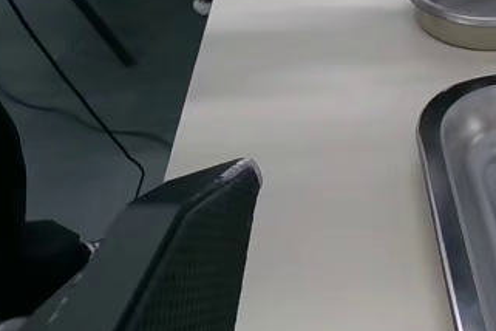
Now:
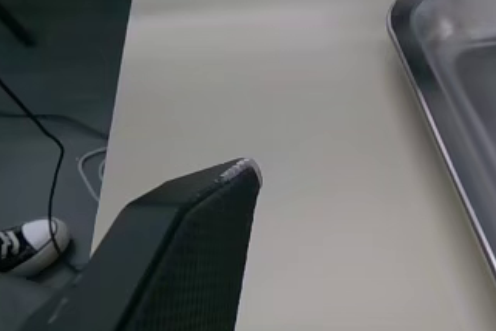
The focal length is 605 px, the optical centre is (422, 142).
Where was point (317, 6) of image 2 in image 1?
[361, 93]
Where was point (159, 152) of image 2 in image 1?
hidden
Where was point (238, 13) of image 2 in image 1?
[286, 97]
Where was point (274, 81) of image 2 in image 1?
[308, 174]
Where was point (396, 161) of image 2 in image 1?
[413, 272]
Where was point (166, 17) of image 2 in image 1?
[219, 100]
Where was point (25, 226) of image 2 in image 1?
hidden
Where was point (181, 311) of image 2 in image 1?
on the gripper
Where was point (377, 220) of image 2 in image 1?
out of view
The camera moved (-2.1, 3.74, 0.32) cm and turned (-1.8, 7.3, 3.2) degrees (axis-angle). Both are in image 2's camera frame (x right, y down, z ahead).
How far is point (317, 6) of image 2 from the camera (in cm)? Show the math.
In image 1: (361, 93)
Lens distortion: small
Corrected for the turn = (361, 93) rotated by (1.8, -7.3, -3.2) degrees = (278, 78)
Parallax in y = 78 − 6 = 72 px
Pixels from centre = 78 − 142 = -64 px
Depth = (focal length × move down − pixels from centre × move ahead) / parallax = (605 × 3.74 − (-64) × 0.32) / 72 = (2262.7 − (-20.48)) / 72 = 2283.18 / 72 = 31.7 cm
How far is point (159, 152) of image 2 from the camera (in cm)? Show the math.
In image 1: hidden, so can't triangulate
Depth by eye ≈ 23.0 cm
